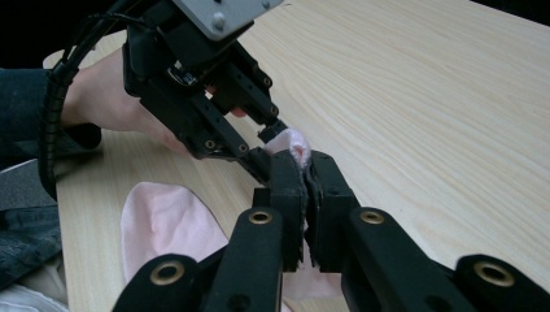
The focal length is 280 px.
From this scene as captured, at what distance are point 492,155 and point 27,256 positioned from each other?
404mm

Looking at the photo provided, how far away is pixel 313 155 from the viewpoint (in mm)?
102

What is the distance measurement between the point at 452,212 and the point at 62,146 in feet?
1.095

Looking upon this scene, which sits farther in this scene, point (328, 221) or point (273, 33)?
point (273, 33)

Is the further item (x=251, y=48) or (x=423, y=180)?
(x=251, y=48)

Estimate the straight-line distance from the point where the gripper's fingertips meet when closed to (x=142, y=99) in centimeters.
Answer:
10.5

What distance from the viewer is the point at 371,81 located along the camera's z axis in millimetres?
327

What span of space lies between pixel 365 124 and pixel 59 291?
0.321 metres

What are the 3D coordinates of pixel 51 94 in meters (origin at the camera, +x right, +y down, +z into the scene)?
(-0.148, -0.042, 0.186)

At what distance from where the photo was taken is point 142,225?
0.736 feet

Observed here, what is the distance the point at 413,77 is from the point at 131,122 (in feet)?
0.985

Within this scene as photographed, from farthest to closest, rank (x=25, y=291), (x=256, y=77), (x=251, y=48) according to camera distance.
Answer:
(x=251, y=48)
(x=25, y=291)
(x=256, y=77)

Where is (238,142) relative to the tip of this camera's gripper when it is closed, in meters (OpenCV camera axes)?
(-0.031, -0.017, 0.064)

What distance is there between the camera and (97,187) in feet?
0.860

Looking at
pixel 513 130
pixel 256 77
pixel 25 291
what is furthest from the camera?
pixel 513 130

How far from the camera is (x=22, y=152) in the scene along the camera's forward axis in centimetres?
23.2

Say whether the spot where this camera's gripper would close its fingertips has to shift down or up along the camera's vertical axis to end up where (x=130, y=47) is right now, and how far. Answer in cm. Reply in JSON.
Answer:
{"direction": "up", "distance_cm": 6.7}

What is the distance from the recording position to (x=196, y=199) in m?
0.242

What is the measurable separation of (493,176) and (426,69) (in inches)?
6.09

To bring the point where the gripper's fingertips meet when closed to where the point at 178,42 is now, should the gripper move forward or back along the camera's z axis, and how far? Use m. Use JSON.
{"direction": "forward", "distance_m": 0.026}

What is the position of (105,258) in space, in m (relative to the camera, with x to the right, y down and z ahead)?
(-0.132, 0.079, 0.219)

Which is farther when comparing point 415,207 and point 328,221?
point 415,207

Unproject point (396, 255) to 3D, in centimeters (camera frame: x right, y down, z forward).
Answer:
(2.5, 2.0, 5.8)

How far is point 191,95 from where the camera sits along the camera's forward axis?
170 millimetres

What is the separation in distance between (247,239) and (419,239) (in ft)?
0.619

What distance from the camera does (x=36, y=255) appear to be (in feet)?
0.755

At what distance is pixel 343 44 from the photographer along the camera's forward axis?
0.381 metres
